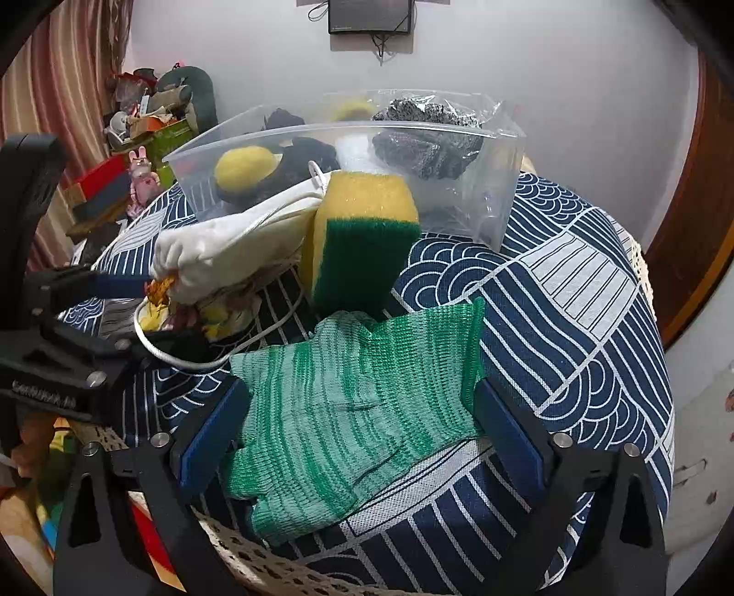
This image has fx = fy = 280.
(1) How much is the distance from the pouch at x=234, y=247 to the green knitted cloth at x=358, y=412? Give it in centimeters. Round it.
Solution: About 8 cm, straight-line.
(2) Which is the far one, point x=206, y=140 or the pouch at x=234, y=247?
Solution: I think point x=206, y=140.
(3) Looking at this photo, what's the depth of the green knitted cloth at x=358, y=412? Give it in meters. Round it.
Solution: Around 0.10 m.
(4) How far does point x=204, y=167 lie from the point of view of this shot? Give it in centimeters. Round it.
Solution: About 17 cm from the camera.
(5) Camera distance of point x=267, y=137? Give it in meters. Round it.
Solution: I'd estimate 0.14 m.
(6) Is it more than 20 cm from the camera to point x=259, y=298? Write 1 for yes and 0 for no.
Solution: 0
